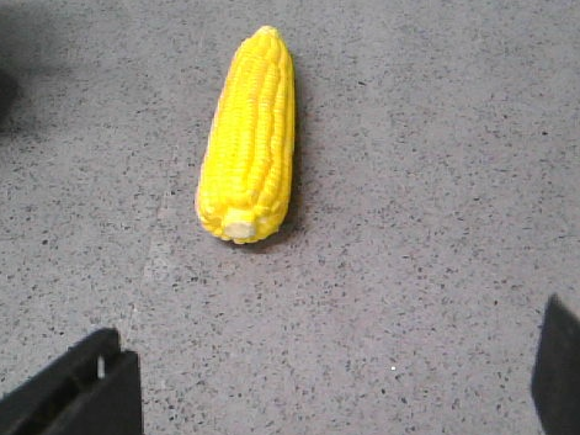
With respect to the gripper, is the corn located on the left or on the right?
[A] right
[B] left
[B]
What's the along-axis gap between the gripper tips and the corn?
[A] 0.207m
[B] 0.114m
[A]
